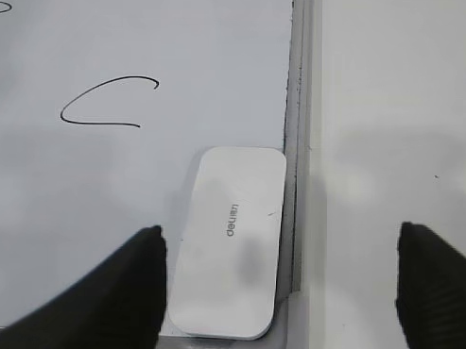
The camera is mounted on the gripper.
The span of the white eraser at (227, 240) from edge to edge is 6 cm.
